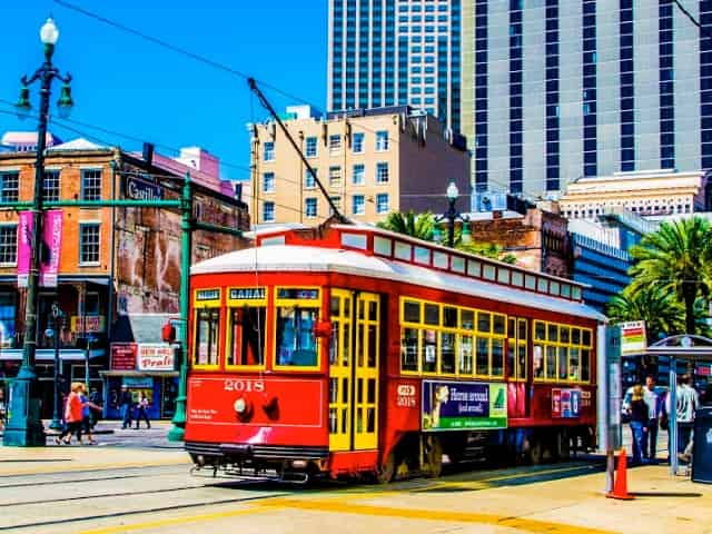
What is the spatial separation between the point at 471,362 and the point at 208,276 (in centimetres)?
489

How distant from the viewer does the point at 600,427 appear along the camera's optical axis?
16188mm

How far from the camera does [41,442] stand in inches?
1009

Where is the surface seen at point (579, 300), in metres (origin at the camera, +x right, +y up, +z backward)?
(4.62, -0.70, -24.05)

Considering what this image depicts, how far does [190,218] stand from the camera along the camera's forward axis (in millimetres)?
27984

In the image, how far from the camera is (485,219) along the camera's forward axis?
236 ft

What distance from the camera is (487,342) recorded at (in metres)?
19.2

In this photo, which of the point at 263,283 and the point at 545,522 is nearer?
the point at 545,522

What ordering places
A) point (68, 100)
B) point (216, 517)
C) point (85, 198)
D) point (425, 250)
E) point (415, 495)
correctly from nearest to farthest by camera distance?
point (216, 517) → point (415, 495) → point (425, 250) → point (68, 100) → point (85, 198)

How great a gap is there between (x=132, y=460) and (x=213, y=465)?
20.2 feet

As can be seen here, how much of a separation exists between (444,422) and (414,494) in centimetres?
273

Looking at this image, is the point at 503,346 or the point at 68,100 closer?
the point at 503,346

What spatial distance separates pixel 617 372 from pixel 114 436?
70.9ft

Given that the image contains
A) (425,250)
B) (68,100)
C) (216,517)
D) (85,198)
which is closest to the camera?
(216,517)

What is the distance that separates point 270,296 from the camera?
15359 millimetres

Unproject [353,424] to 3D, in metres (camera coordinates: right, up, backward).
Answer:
(-0.04, -2.11, -15.55)

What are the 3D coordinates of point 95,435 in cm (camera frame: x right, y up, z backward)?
(-782, -505, -3481)

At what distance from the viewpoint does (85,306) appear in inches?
2073

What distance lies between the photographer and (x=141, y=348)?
51.9m

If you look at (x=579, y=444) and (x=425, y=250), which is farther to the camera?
(x=579, y=444)

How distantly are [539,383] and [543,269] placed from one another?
4803 cm

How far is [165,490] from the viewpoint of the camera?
1505cm

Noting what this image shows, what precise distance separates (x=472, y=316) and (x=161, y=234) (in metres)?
40.2
